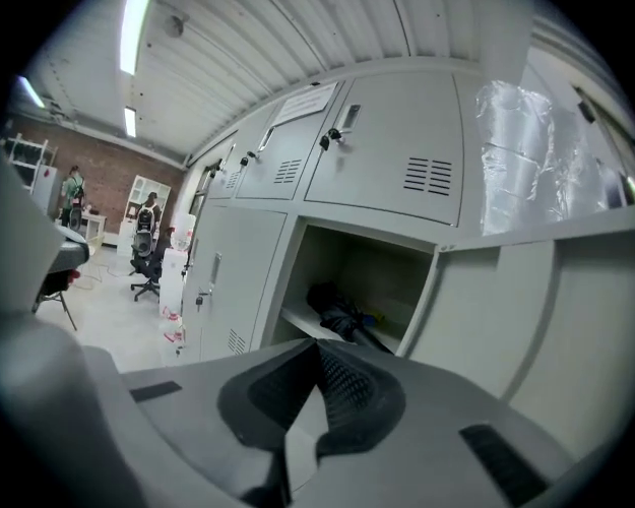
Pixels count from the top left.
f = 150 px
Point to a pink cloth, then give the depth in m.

pink cloth not found

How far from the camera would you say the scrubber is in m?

scrubber not found

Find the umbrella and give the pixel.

(x=340, y=317)

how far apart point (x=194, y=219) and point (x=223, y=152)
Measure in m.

1.617 metres

